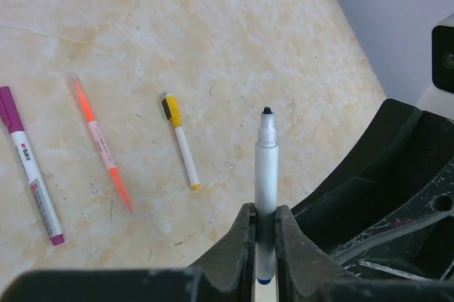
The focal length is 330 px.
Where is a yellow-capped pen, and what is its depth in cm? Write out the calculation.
Pixel: (171, 107)
Edge pixels: (166, 93), (198, 189)
Span in pixels = sqrt((198 - 166)^2 + (189 - 93)^2) = 101 px
Physical span: about 11.2 cm
Distance = focal length * physical span / span in pixels = 330 * 11.2 / 101 = 36.6 cm
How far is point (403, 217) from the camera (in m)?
0.148
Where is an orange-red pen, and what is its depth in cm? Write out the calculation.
Pixel: (97, 137)
Edge pixels: (70, 73), (129, 211)
Span in pixels = sqrt((129 - 70)^2 + (211 - 73)^2) = 150 px
Physical span: about 14.5 cm
Distance = focal length * physical span / span in pixels = 330 * 14.5 / 150 = 31.9 cm
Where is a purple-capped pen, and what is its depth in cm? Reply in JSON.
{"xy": [2, 96], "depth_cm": 26.7}
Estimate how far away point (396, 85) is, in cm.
72.1
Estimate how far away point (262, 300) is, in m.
0.382
